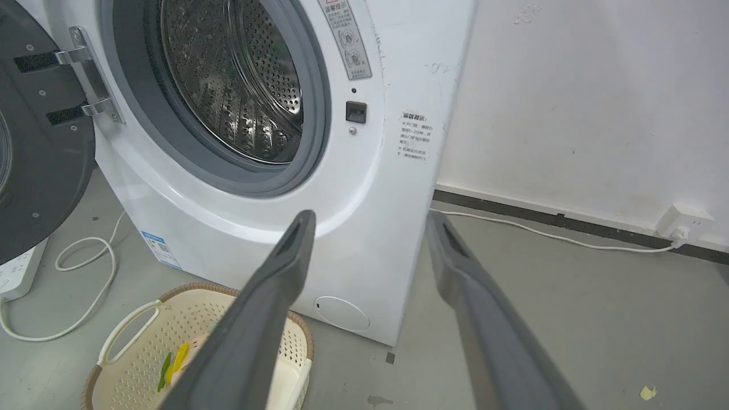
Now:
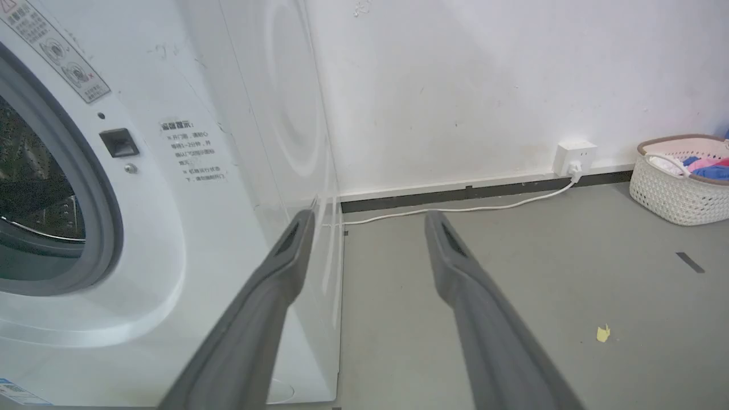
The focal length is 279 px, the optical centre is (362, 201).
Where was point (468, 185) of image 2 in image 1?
[560, 213]
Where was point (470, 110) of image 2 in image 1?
[594, 143]
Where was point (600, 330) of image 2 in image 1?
[646, 389]
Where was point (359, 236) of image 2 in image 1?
hidden
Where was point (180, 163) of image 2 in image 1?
[400, 141]
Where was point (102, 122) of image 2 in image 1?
[352, 94]
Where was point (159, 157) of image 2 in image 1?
[387, 133]
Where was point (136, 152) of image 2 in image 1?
[363, 122]
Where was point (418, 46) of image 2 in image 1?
[567, 68]
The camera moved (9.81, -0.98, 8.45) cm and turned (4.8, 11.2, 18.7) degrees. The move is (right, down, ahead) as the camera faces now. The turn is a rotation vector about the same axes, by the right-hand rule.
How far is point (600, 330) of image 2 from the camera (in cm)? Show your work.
Same point in image 1: (646, 389)
Lens distortion: too large to triangulate
Estimated depth ≈ 50.1 cm
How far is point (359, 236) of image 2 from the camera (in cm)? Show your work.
Same point in image 1: hidden, so can't triangulate
Estimated depth ≈ 79.5 cm
